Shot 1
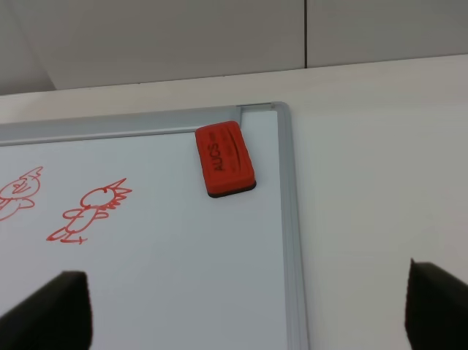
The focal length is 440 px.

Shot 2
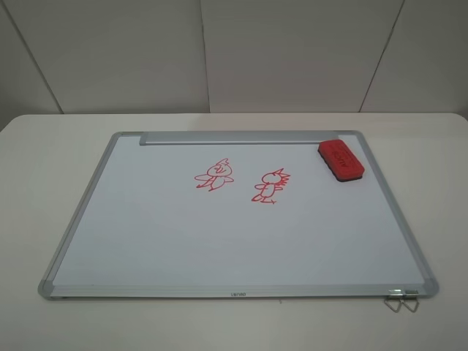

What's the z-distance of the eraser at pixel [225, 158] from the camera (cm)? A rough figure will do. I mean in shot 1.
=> 52 centimeters
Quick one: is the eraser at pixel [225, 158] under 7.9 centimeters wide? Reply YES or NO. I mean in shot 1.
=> YES
